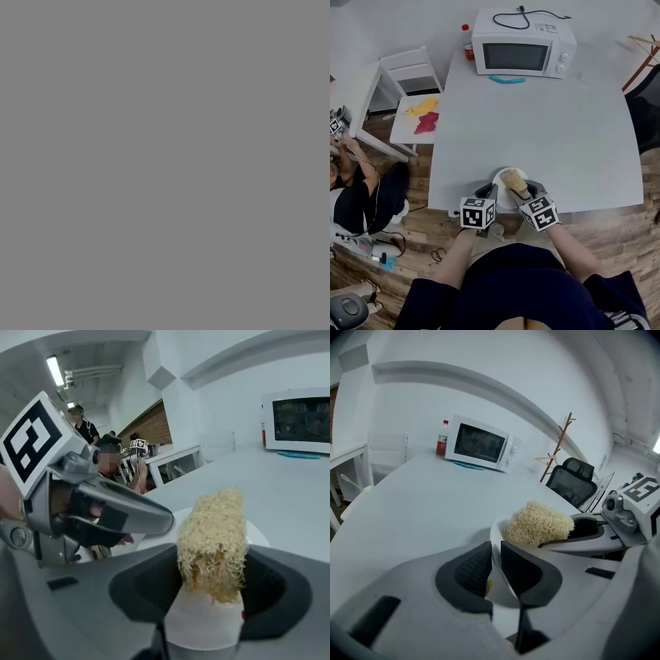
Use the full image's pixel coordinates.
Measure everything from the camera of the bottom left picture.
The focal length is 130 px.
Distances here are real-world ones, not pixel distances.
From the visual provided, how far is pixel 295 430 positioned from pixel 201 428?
1158mm

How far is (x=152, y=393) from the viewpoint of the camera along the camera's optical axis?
1715 millimetres

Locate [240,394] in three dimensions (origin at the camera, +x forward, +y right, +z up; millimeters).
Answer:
(751, 558, 831)

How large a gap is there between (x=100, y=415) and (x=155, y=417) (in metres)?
3.428

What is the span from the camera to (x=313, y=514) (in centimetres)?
11.7

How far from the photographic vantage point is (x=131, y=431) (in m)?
3.384

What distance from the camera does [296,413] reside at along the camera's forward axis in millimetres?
245

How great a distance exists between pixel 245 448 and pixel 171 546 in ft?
2.323

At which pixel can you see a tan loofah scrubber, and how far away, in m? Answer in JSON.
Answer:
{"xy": [213, 540], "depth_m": 0.080}

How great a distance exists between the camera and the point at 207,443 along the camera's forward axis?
3.240 ft

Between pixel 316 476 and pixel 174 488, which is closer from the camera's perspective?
pixel 316 476

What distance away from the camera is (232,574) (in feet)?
0.237

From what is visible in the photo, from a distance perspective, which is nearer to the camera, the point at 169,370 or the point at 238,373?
the point at 238,373

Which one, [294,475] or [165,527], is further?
[294,475]

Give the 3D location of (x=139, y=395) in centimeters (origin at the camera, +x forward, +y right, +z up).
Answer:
(208.9, -58.9, 177.3)

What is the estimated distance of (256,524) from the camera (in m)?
0.165

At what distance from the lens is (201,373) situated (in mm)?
952

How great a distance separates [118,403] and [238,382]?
3466 mm
